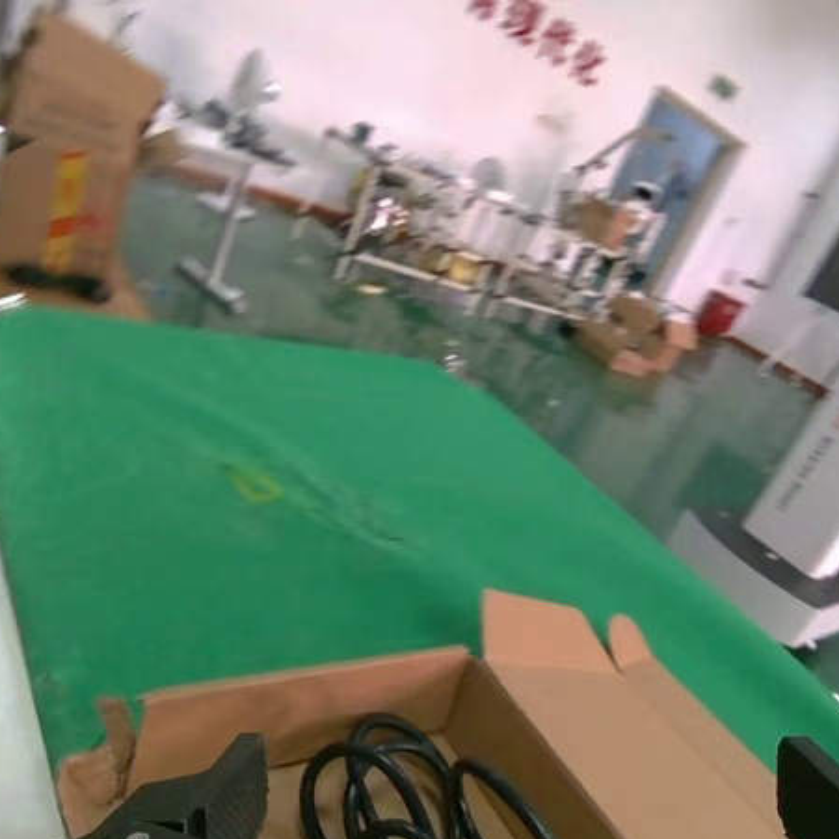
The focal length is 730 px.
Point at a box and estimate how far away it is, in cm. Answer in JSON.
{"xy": [80, 103], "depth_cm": 135.3}
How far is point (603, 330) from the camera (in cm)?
520.0
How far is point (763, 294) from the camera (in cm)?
672.6
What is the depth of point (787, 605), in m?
2.089
